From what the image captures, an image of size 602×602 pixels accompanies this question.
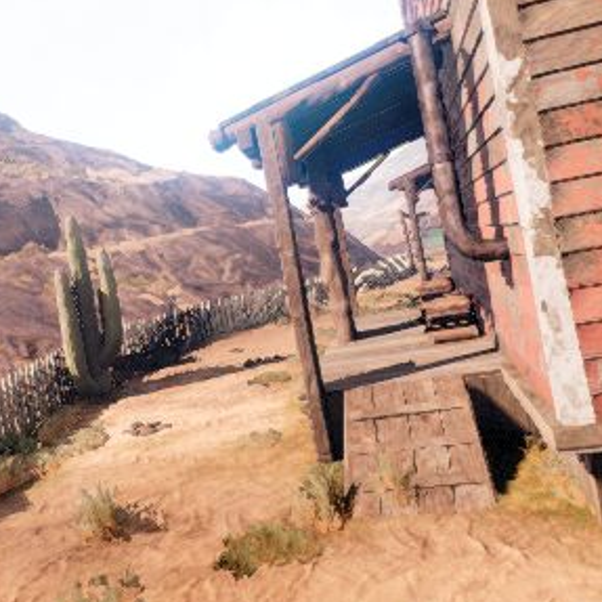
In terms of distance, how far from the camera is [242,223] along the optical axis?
33.6 meters

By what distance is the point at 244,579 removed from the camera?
14.6 feet

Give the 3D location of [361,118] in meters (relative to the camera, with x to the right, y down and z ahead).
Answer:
(0.69, -2.22, 8.14)

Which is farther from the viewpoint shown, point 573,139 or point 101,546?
point 101,546

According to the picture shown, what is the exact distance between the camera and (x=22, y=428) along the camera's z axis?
388 inches

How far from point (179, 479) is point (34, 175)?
89.0ft

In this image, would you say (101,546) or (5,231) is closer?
(101,546)

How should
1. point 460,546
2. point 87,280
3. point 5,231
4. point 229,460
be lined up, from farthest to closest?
point 5,231, point 87,280, point 229,460, point 460,546

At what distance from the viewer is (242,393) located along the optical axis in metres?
10.6

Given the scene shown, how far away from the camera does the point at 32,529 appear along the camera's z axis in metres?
5.94

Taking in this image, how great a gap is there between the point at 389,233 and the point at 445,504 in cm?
5862

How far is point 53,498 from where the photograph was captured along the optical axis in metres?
6.76

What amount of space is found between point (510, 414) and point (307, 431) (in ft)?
7.70

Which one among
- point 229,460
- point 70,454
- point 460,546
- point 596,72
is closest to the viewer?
point 596,72

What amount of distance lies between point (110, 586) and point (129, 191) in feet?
92.7

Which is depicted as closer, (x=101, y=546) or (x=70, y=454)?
(x=101, y=546)

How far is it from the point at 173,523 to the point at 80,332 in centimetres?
681

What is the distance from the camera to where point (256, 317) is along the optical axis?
822 inches

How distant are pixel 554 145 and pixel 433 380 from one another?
282 cm

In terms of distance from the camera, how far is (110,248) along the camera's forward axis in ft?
86.4

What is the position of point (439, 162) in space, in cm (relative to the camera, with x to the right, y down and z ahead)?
(101, -106, 518)

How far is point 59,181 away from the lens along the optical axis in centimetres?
2983

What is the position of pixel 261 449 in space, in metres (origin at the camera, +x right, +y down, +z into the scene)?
(-0.48, 1.59, 7.34)
